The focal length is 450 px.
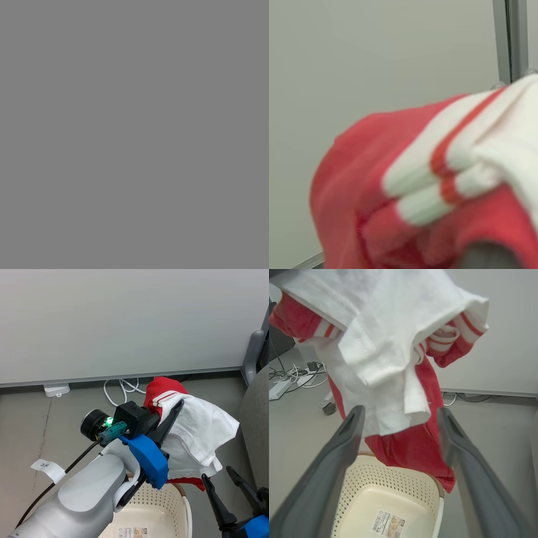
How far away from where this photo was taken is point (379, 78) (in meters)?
0.734

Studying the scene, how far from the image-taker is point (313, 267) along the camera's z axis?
0.896 metres

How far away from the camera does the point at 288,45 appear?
2.161 feet

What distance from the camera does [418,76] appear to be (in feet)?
2.506

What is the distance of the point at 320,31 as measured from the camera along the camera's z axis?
667 millimetres
